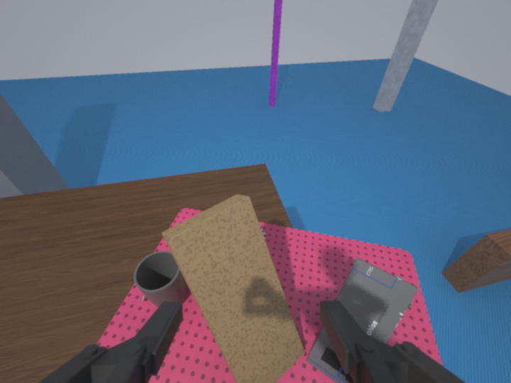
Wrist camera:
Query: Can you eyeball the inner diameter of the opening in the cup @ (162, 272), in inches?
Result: 2.3 in
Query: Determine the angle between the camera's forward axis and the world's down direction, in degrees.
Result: 46°
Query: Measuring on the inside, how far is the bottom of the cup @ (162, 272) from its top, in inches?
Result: 3.4 in
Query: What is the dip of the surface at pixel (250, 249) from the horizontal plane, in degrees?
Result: 58°
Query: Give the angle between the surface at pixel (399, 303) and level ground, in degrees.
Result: 56°
